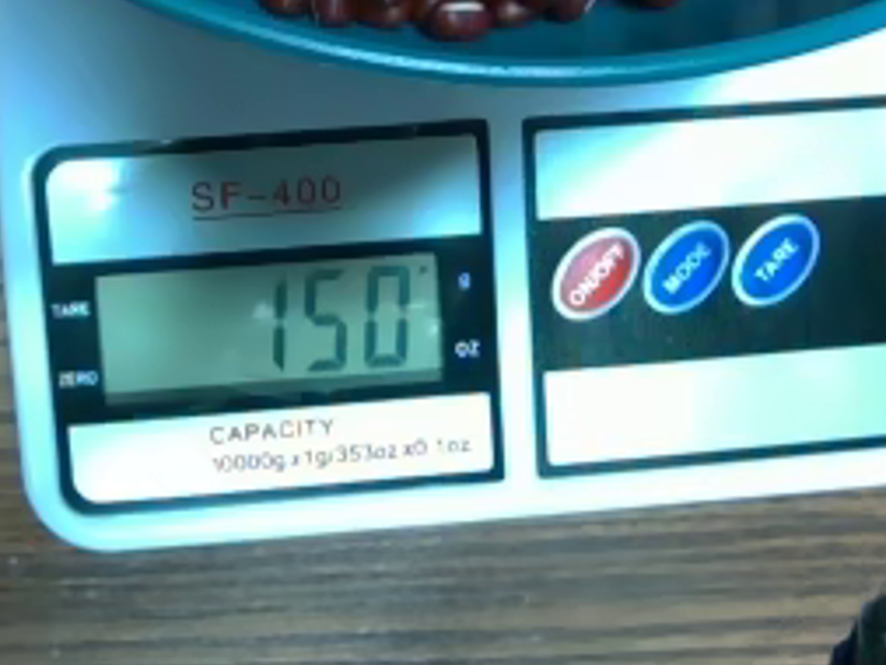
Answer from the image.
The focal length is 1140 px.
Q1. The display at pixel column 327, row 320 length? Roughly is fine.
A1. About 2 in

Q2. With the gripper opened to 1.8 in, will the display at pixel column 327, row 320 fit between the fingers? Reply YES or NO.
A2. YES

